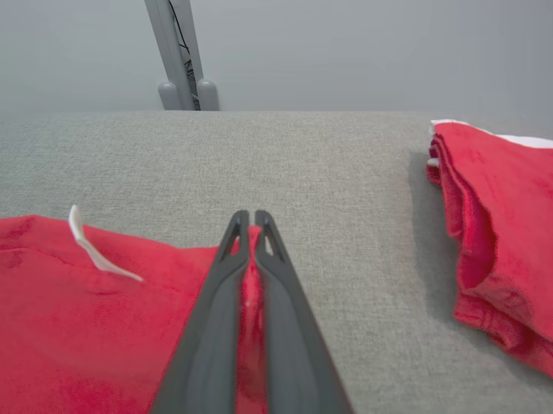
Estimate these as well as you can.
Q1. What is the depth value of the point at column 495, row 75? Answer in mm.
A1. 530

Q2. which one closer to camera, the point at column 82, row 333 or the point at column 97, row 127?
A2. point at column 82, row 333

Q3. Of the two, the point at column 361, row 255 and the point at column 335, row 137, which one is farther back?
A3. point at column 335, row 137

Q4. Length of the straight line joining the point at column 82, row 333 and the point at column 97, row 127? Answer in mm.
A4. 218

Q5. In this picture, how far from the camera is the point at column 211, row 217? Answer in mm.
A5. 192

